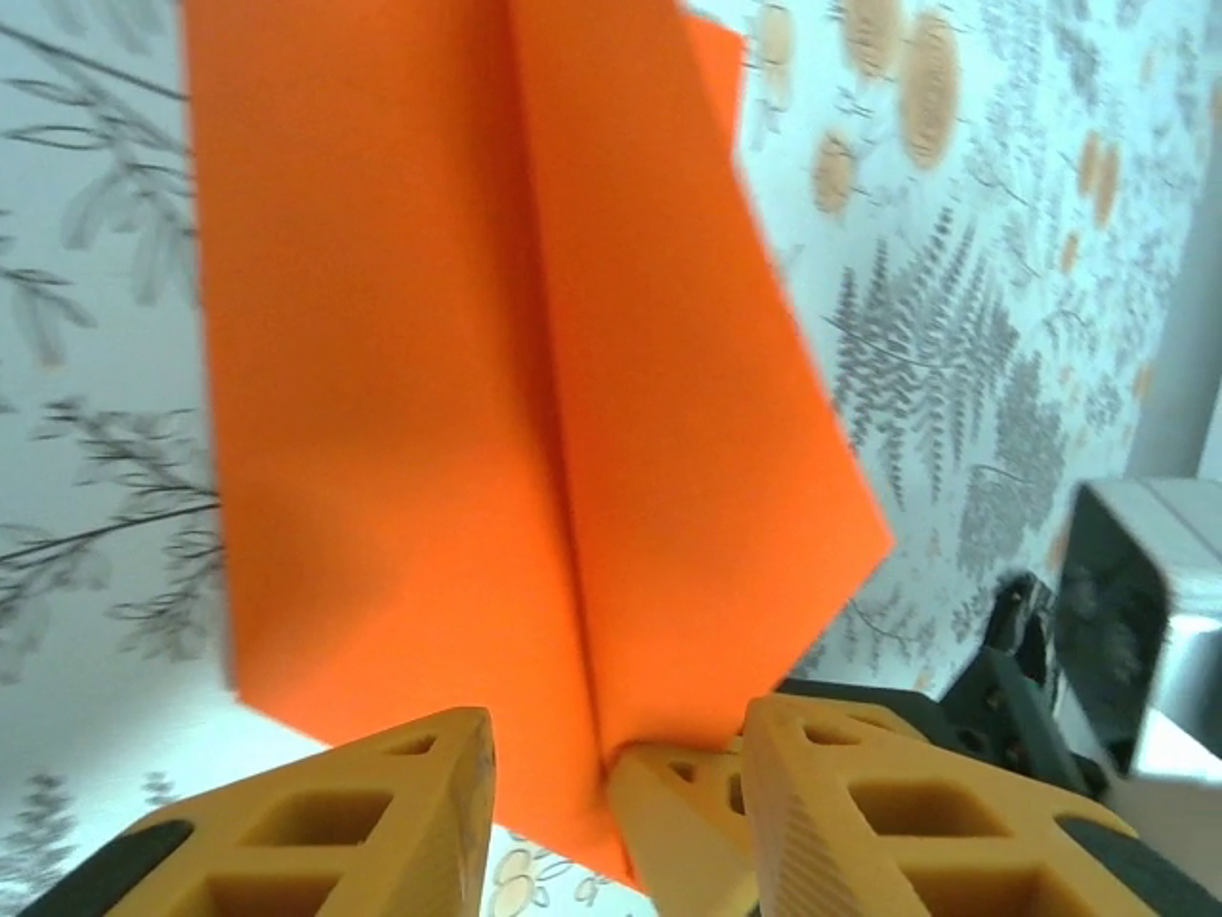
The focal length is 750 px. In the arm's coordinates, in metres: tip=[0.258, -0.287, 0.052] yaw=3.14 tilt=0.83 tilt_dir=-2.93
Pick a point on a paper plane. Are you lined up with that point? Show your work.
Paper plane: pixel (478, 344)
Going straight down, the gripper lands at: (432, 631)
Gap right in the picture ≈ 0.012 m
Gap up in the picture ≈ 0.045 m
Picture right, in the arm's axes = (cos(yaw), sin(yaw)) = (cos(3.14), sin(3.14)) = (-1.000, 0.002)
Picture up, in the arm's axes = (-sin(yaw), cos(yaw)) = (-0.002, -1.000)
Move = gap right × picture right + gap up × picture up = 0.012 × (-1.000, 0.002) + 0.045 × (-0.002, -1.000) = (-0.012, -0.045) m
Target = tip + move = (0.258, -0.287) + (-0.012, -0.045) = (0.246, -0.332) m
Length of the move = √((-0.012)² + (-0.045)²) = 0.047 m
Lined up (within 0.02 m)? 0.047 ≥ 0.02, so no
